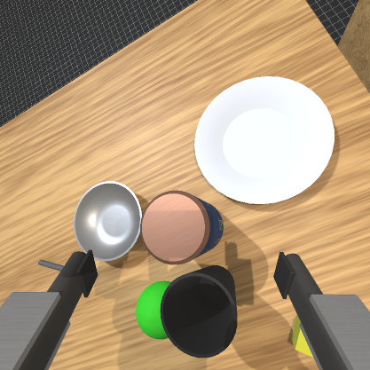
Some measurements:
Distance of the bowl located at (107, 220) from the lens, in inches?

Estimated at 14.3 in.

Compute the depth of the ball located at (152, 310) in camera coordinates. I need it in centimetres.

I'd say 25.3 cm.

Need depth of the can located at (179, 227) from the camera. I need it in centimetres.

Roughly 21.5 cm.

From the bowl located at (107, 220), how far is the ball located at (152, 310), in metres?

It's about 0.165 m.

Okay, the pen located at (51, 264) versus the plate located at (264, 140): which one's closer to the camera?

The plate is closer.

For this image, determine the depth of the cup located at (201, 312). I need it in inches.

10.3 in, roughly.

